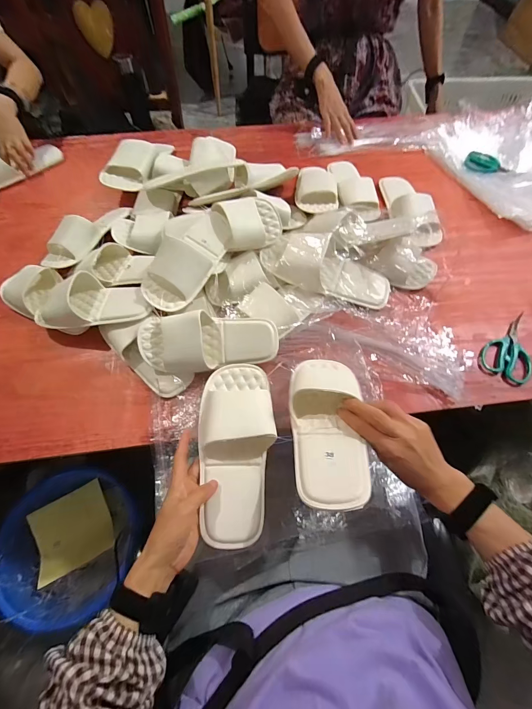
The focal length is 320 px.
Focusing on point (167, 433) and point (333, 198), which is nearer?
point (167, 433)

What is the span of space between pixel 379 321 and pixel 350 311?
0.059m

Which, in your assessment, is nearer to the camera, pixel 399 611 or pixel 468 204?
pixel 399 611

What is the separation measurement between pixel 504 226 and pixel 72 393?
96.8 cm

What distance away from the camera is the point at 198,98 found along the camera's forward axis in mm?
1990

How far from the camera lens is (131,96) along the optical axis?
39.40 inches

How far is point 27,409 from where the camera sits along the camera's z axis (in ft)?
1.806

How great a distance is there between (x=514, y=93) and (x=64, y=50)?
168.6 cm

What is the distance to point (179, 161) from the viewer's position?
771 millimetres

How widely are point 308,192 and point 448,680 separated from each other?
0.817 metres

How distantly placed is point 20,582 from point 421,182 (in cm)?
131.6

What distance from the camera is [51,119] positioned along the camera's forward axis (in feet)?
3.541

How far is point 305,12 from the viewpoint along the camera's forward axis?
861mm

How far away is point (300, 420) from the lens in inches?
16.98

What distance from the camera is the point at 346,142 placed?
0.875 m

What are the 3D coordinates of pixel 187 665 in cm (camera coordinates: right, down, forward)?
(-9.4, 37.4, 38.1)

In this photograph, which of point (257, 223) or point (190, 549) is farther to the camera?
point (257, 223)

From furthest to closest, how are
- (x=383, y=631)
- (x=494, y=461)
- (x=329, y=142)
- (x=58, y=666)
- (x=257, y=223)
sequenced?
1. (x=329, y=142)
2. (x=494, y=461)
3. (x=257, y=223)
4. (x=383, y=631)
5. (x=58, y=666)

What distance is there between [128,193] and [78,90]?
0.602 metres

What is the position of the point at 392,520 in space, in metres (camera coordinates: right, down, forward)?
(0.180, 0.237, 0.448)

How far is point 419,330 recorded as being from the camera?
0.593 metres

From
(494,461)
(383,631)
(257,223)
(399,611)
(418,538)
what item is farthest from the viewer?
(494,461)

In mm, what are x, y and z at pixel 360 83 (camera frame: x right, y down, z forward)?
(287, -818, 950)
